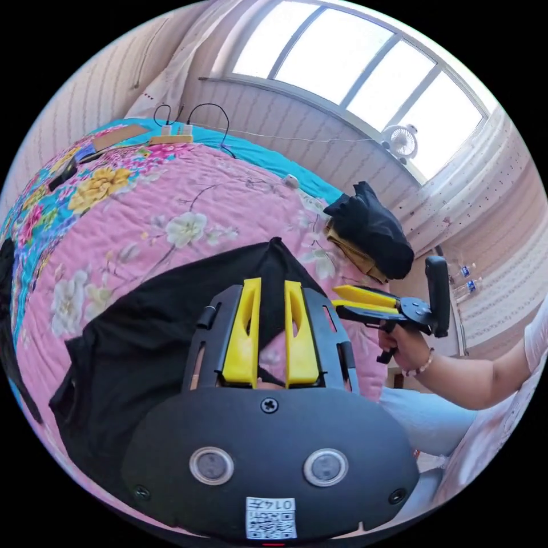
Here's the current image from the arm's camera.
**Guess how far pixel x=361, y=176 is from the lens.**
Roughly 103.0 centimetres.

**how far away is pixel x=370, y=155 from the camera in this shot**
Looks like 87.3 centimetres.

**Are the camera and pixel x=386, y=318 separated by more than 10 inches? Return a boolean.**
false

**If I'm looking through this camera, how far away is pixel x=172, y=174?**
Estimated at 36.5 centimetres.

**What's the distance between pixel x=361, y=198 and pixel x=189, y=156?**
The distance is about 60.8 centimetres.

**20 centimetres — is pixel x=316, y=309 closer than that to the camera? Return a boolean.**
true

